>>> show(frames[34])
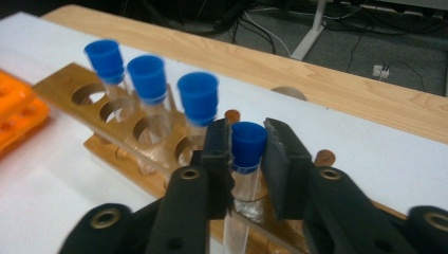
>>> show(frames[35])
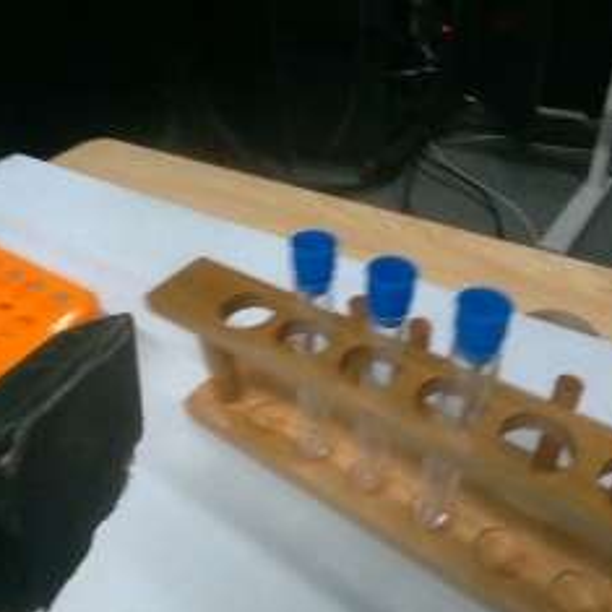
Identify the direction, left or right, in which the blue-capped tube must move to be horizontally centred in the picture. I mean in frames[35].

Left.

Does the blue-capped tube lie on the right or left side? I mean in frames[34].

Left.

